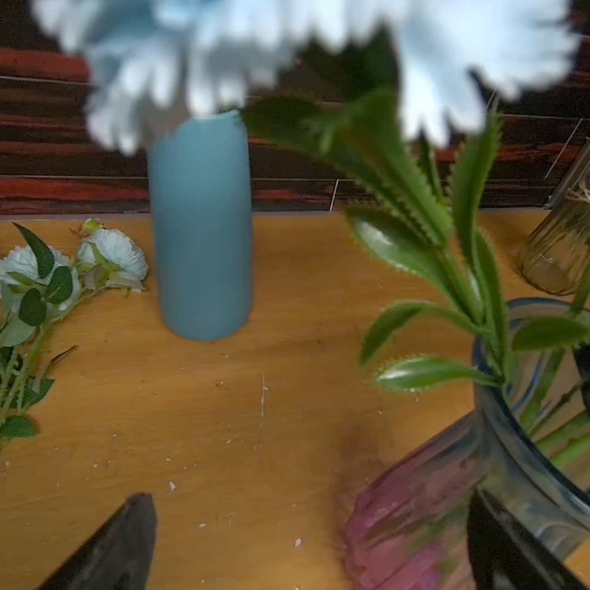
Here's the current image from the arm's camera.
(1) Is the blue vase located left or right of the gripper in the camera view?
Solution: Left
(2) Gripper should avoid the blue vase. Up or down in the image?
Solution: Down
